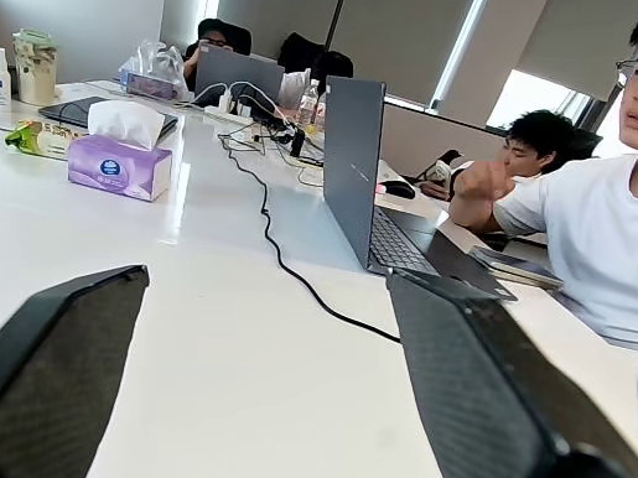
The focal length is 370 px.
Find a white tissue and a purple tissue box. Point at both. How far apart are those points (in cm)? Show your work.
White tissue: pixel (125, 121), depth ≈ 53.9 cm
Purple tissue box: pixel (107, 165), depth ≈ 52.2 cm
Gap across the image ≈ 6.9 cm
Depth gap = 53.9 − 52.2 = 1.7 cm
Straight-line distance = √(gap across the image² + depth gap²) = √(6.9² + 1.7²) = 7.1 cm
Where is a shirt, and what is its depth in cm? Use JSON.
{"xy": [611, 237], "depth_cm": 68.0}
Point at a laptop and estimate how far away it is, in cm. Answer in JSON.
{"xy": [388, 239], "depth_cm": 65.0}
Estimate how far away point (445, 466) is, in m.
0.070
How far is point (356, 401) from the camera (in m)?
0.308
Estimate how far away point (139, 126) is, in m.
0.539
